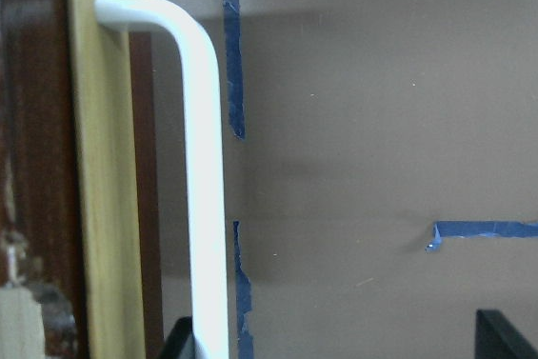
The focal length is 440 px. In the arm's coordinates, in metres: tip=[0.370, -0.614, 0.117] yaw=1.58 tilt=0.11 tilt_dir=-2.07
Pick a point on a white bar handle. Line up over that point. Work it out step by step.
White bar handle: at (117, 12)
Going straight down, the gripper lands at: (342, 248)
Offset right in the image ~ -0.066 m
Offset up in the image ~ 0.107 m
Image right, in the arm's axes = (cos(yaw), sin(yaw)) = (cos(1.58), sin(1.58)) = (-0.009, 1.000)
Image up, in the arm's axes = (-sin(yaw), cos(yaw)) = (-1.000, -0.009)
Move = offset right * image right + offset up * image up = -0.066 * (-0.009, 1.000) + 0.107 * (-1.000, -0.009) = (-0.106, -0.067) m
New position = tip + move = (0.370, -0.614) + (-0.106, -0.067) = (0.264, -0.681) m
Distance to move = sqrt((-0.106)**2 + (-0.067)**2) = 0.125 m
Lined up before the move (within 0.02 m)? 0.125 >= 0.02, so no
